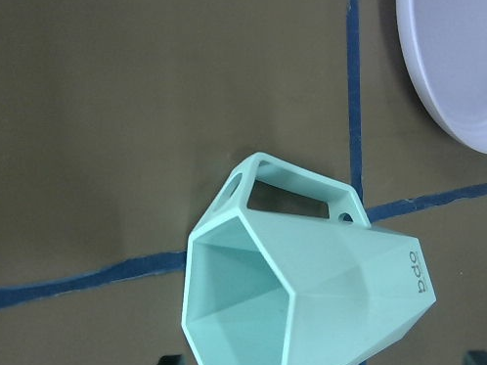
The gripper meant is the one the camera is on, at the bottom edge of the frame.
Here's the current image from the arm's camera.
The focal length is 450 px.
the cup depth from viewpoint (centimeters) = 16
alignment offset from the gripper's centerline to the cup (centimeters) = left 1, then up 2
